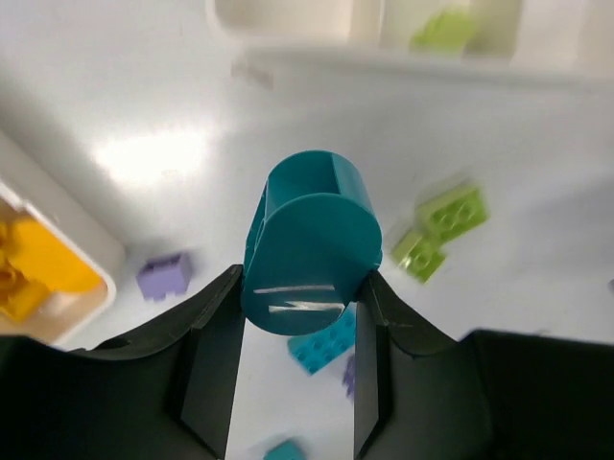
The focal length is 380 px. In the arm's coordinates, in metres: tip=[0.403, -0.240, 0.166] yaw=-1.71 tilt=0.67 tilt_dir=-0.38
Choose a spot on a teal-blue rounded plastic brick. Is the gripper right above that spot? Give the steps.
Teal-blue rounded plastic brick: pixel (309, 241)
Going straight down, the gripper lands at: (291, 275)
Error right in the image: about 0.003 m
Error up in the image: about 0.021 m
Image right, in the arm's axes = (cos(yaw), sin(yaw)) = (cos(-1.71), sin(-1.71)) = (-0.139, -0.990)
Image up, in the arm's axes = (-sin(yaw), cos(yaw)) = (0.990, -0.139)
Move = error right * image right + error up * image up = 0.003 * (-0.139, -0.990) + 0.021 * (0.990, -0.139) = (0.020, -0.006) m
Target = tip + move = (0.403, -0.240) + (0.020, -0.006) = (0.423, -0.246) m
Distance to move = sqrt(0.020^2 + (-0.006)^2) = 0.021 m
Lined up (within 0.02 m)? 0.021 >= 0.02, so no
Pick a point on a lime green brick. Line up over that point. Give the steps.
Lime green brick: pixel (446, 27)
Going straight down, the gripper lands at: (291, 275)
Error right in the image: about 0.118 m
Error up in the image: about 0.125 m
Image right, in the arm's axes = (cos(yaw), sin(yaw)) = (cos(-1.71), sin(-1.71)) = (-0.139, -0.990)
Image up, in the arm's axes = (-sin(yaw), cos(yaw)) = (0.990, -0.139)
Move = error right * image right + error up * image up = 0.118 * (-0.139, -0.990) + 0.125 * (0.990, -0.139) = (0.107, -0.134) m
Target = tip + move = (0.403, -0.240) + (0.107, -0.134) = (0.510, -0.374) m
Distance to move = sqrt(0.107^2 + (-0.134)^2) = 0.171 m
Lined up to begin with (within 0.02 m)? 0.171 >= 0.02, so no
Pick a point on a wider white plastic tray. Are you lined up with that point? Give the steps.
Wider white plastic tray: pixel (289, 43)
Going straight down, the gripper lands at: (291, 275)
Error right in the image: about 0.019 m
Error up in the image: about 0.119 m
Image right, in the arm's axes = (cos(yaw), sin(yaw)) = (cos(-1.71), sin(-1.71)) = (-0.139, -0.990)
Image up, in the arm's axes = (-sin(yaw), cos(yaw)) = (0.990, -0.139)
Move = error right * image right + error up * image up = 0.019 * (-0.139, -0.990) + 0.119 * (0.990, -0.139) = (0.115, -0.035) m
Target = tip + move = (0.403, -0.240) + (0.115, -0.035) = (0.518, -0.275) m
Distance to move = sqrt(0.115^2 + (-0.035)^2) = 0.120 m
Lined up (within 0.02 m)? 0.120 >= 0.02, so no
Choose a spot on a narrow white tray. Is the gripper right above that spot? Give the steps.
Narrow white tray: pixel (78, 239)
Going straight down, the gripper lands at: (291, 275)
Error right in the image: about -0.117 m
Error up in the image: about -0.005 m (measured parallel to the ground, though from here the point appears above the landing spot)
Image right, in the arm's axes = (cos(yaw), sin(yaw)) = (cos(-1.71), sin(-1.71)) = (-0.139, -0.990)
Image up, in the arm's axes = (-sin(yaw), cos(yaw)) = (0.990, -0.139)
Move = error right * image right + error up * image up = -0.117 * (-0.139, -0.990) + (-0.005) * (0.990, -0.139) = (0.011, 0.117) m
Target = tip + move = (0.403, -0.240) + (0.011, 0.117) = (0.414, -0.123) m
Distance to move = sqrt(0.011^2 + 0.117^2) = 0.118 m
Lined up (within 0.02 m)? 0.118 >= 0.02, so no
